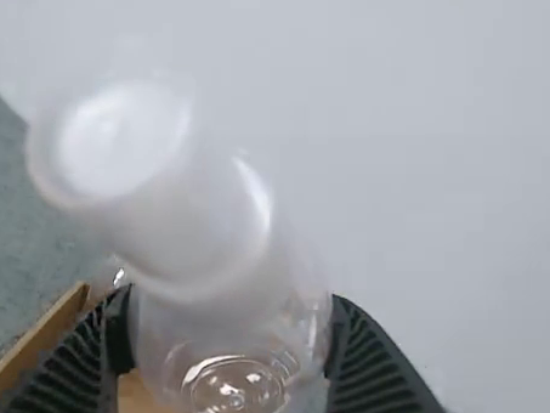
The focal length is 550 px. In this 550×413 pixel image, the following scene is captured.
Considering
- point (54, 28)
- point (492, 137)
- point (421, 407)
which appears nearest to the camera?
point (421, 407)

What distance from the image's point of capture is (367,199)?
0.499 m

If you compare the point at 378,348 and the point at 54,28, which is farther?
the point at 54,28

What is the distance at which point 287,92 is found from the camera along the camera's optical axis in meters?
0.510

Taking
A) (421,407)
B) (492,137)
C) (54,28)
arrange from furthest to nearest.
(54,28), (492,137), (421,407)

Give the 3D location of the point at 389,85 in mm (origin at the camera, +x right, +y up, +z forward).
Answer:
(93, 99, 456)

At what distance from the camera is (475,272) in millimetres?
470

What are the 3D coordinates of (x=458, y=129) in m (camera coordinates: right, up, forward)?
(0.141, 0.060, 0.440)

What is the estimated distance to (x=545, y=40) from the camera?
39.1 cm

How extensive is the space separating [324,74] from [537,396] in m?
0.309

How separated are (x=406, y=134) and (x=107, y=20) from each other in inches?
13.62

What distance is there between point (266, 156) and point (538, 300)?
261 mm

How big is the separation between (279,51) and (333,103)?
69mm

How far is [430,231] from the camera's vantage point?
1.568 ft

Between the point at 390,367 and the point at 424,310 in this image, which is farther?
the point at 424,310

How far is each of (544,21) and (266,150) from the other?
253mm

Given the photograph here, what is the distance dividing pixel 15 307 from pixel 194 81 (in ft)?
0.919

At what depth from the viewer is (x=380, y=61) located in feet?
1.488

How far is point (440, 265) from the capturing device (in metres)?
0.482

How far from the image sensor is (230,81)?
53.7 centimetres

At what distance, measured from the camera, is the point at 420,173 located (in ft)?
1.530

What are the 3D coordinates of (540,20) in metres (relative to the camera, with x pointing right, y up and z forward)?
(0.179, 0.127, 0.387)

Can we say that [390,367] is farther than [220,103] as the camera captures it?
No
